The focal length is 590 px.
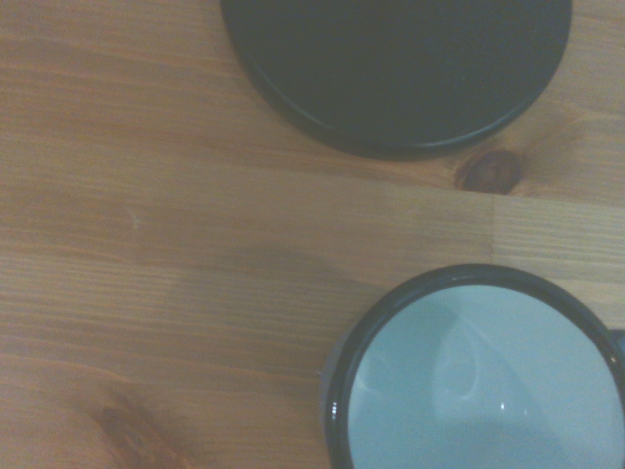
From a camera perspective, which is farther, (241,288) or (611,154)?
(611,154)

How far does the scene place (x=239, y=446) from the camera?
0.757 ft

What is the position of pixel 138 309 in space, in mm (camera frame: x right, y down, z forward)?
(-68, 27, 236)

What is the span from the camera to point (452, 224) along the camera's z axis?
25.4cm

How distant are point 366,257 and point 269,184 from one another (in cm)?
5.2

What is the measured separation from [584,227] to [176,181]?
17.7 centimetres

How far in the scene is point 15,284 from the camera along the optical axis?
0.234m

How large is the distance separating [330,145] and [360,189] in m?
0.023

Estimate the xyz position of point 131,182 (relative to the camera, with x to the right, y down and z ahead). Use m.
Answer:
(-0.074, -0.025, 0.246)

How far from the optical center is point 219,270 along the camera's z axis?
24.2 cm

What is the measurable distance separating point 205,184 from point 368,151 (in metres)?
0.070

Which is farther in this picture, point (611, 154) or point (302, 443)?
point (611, 154)

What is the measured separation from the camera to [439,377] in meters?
0.239

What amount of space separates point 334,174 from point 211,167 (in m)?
0.052

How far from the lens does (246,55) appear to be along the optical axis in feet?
0.809

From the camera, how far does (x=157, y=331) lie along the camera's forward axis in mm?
235

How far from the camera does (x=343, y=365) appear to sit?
0.527 feet

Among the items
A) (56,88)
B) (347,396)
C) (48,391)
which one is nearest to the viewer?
(347,396)

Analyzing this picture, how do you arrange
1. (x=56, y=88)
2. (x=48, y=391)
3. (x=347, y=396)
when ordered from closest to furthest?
(x=347, y=396) < (x=48, y=391) < (x=56, y=88)

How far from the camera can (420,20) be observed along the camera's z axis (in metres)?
0.253

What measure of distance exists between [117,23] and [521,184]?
0.189 metres

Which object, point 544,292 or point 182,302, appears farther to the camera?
point 182,302

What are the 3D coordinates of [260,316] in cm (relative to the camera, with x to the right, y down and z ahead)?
(-2.0, 3.0, 24.0)
